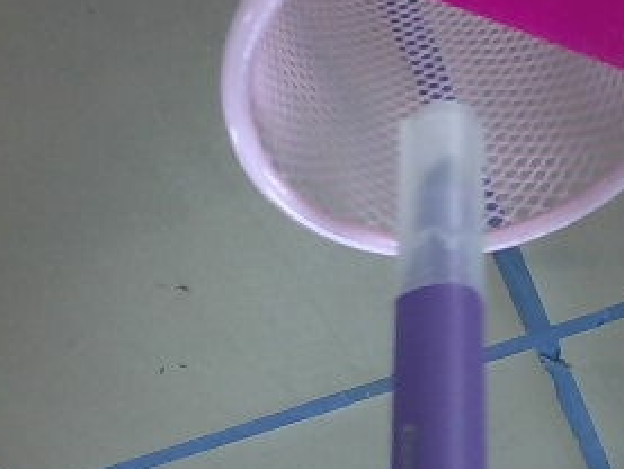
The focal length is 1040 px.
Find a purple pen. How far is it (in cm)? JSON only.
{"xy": [438, 249], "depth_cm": 16.7}
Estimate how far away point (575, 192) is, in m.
0.219
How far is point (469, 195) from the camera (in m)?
0.174
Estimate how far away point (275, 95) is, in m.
0.205
